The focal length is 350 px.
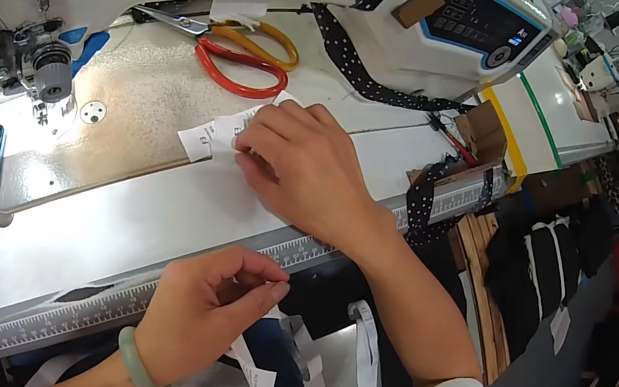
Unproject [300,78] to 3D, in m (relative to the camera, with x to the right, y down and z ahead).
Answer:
(-0.004, -0.125, 0.369)

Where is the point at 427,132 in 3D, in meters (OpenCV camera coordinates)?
(0.156, -0.081, 0.430)

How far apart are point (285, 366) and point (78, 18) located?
49.2 centimetres

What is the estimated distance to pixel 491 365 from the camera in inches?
30.82

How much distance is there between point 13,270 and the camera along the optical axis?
0.20 m

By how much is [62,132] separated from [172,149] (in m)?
0.10

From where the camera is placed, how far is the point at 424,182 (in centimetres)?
37.5

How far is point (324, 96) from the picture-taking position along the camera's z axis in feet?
1.22

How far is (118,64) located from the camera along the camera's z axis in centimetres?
29.0

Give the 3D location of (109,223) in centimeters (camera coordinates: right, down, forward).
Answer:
(-16.0, 2.1, 24.7)

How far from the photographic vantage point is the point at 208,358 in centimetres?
20.5

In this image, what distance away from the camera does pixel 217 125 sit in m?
0.31

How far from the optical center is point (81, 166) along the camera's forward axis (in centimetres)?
24.8

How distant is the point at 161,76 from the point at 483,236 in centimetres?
89.2

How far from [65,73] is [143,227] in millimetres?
148

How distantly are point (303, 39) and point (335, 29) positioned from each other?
0.226ft

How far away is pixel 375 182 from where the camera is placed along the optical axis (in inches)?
14.57
